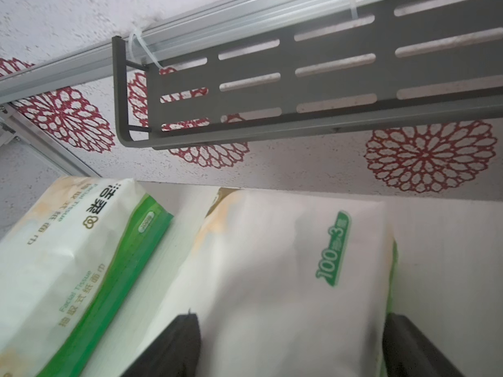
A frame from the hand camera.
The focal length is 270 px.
the white pack near (29,297) depth along approach from the fingertips: 40 millimeters
the white pack near (29,297) L-R distance from jaws: 140 millimeters left
